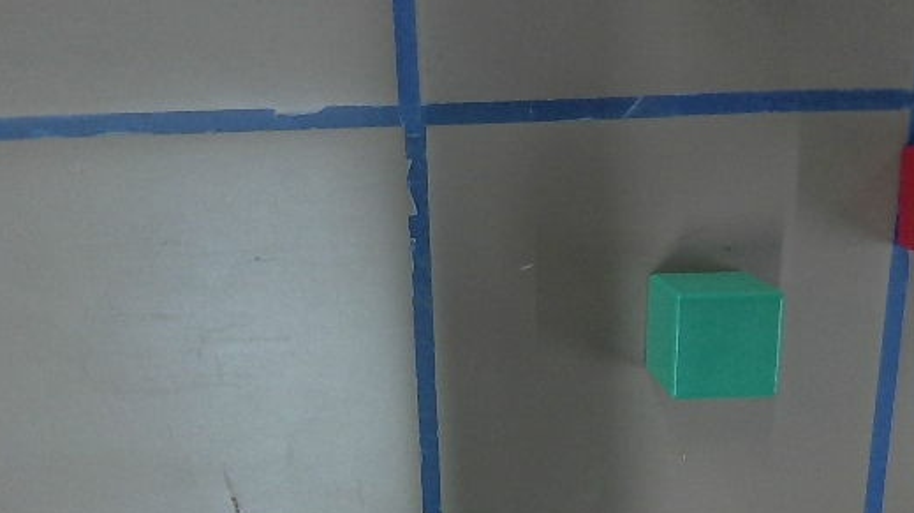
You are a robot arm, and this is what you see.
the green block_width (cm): 6
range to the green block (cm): 37
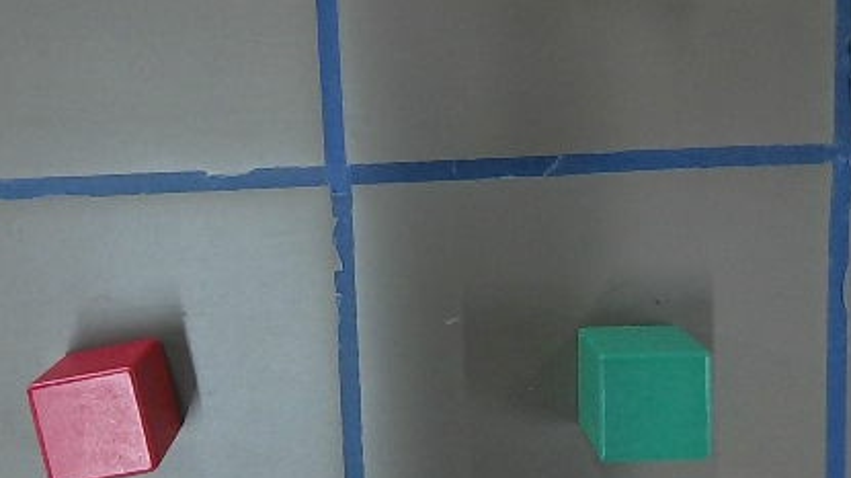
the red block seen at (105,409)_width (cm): 7
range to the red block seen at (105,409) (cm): 42
